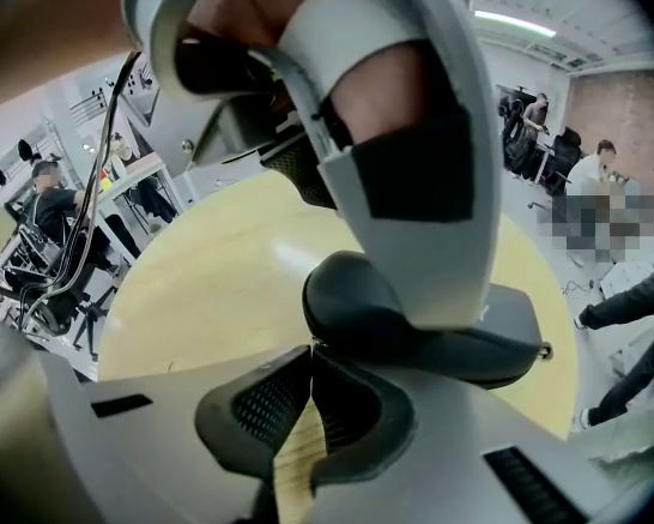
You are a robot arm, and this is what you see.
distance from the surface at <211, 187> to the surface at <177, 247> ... 2762mm
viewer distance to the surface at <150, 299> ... 160mm
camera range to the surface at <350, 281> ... 104mm
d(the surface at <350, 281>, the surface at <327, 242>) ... 110mm
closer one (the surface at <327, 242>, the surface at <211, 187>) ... the surface at <327, 242>
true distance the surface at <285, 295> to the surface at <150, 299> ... 175mm
